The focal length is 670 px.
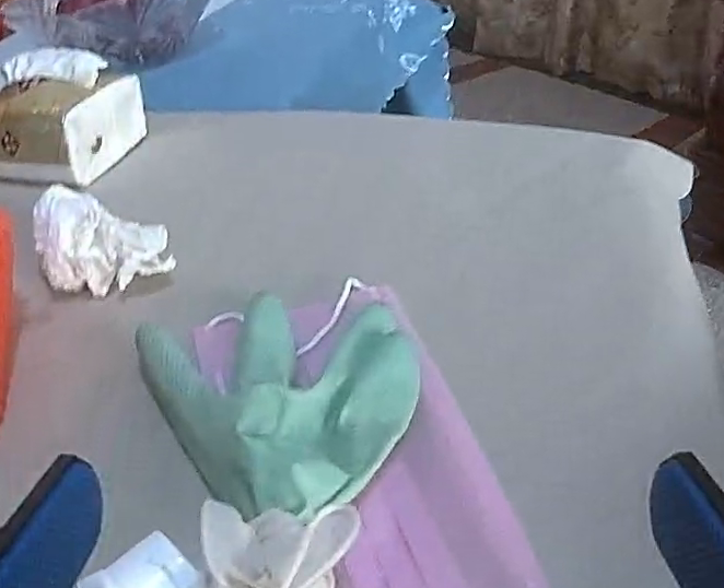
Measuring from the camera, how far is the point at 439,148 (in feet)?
1.430

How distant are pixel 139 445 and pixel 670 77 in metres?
1.982

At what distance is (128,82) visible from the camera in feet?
1.465

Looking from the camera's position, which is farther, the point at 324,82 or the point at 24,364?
the point at 324,82

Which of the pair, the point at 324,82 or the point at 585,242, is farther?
the point at 324,82

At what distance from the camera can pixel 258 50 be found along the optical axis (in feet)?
2.176

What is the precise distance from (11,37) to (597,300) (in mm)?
499

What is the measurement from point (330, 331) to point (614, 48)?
77.31 inches

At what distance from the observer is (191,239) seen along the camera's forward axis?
35.9 cm

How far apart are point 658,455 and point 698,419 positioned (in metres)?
0.027

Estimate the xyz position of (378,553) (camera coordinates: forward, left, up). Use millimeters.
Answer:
(198, -5, -81)

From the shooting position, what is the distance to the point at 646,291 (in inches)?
11.92

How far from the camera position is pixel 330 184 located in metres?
0.402

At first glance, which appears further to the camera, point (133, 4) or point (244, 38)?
point (244, 38)

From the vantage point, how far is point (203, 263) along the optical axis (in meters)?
0.341

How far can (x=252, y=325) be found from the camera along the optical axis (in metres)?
0.275

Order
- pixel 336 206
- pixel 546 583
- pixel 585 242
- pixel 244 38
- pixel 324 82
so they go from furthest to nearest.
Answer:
pixel 244 38 > pixel 324 82 > pixel 336 206 > pixel 585 242 > pixel 546 583

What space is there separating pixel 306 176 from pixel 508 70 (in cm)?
191.3

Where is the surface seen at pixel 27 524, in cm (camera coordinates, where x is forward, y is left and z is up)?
(8.5, 4.9, -3.4)

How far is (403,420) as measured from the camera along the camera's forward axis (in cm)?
23.2

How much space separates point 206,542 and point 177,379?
9.6cm

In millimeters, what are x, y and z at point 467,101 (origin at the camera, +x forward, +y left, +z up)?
(1883, -306, 561)

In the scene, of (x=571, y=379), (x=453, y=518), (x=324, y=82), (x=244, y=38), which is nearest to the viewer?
(x=453, y=518)
